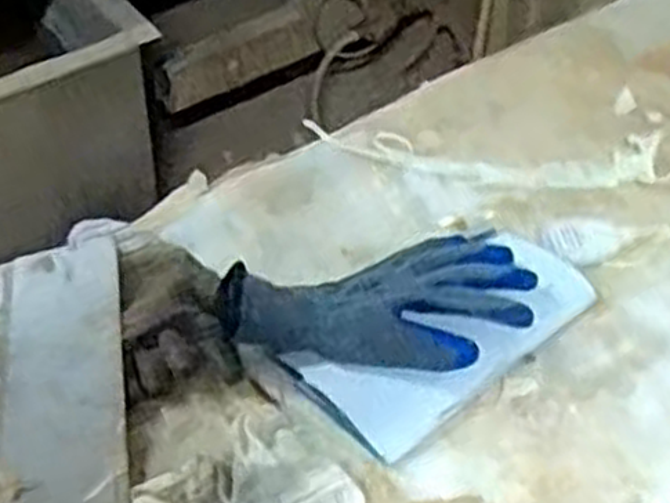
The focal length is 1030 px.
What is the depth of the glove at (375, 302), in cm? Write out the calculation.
Edge pixels: (221, 326), (537, 286)
Physical size ≈ 23.4 cm
Apparent size = √((537 − 221)² + (326 − 286)²) = 319 px
Distance from the camera = focal length × physical size / apparent size = 1030 × 23.4 / 319 = 75.6 cm
